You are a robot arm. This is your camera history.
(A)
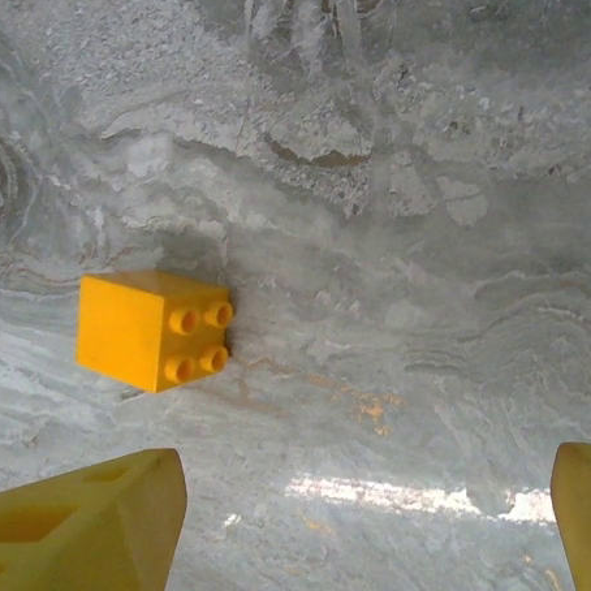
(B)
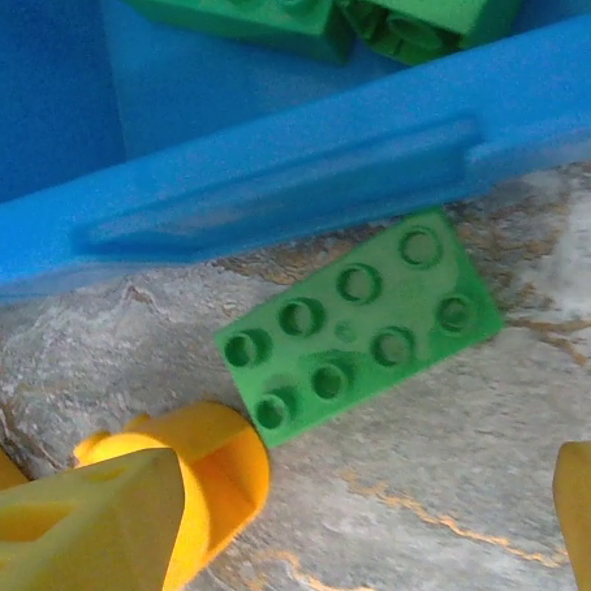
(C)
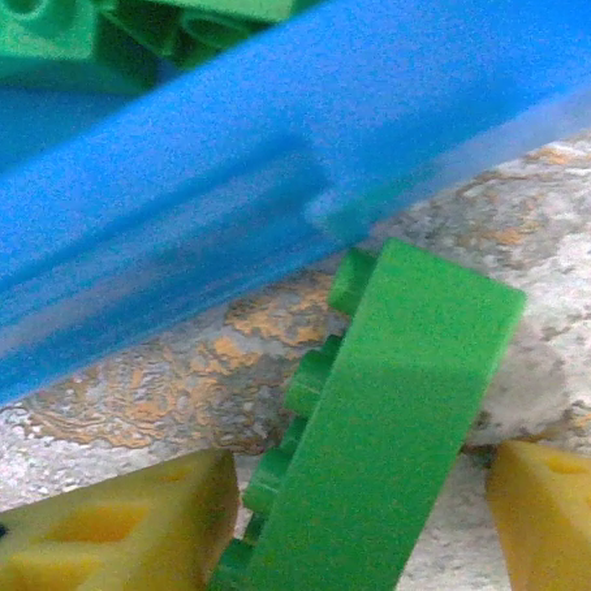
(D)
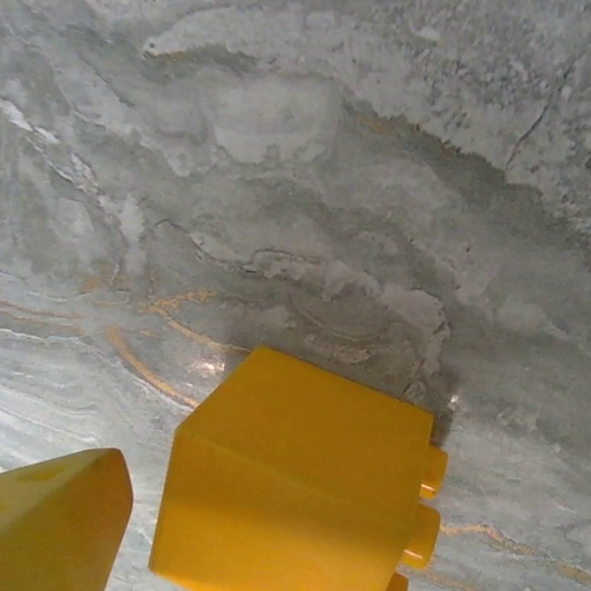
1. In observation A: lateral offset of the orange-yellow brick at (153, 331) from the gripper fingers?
Around 7 cm left.
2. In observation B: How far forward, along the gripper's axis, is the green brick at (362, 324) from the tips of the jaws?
Something like 3 cm.
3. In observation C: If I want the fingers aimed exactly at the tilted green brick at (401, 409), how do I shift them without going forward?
It needs 0 cm right and 3 cm up.
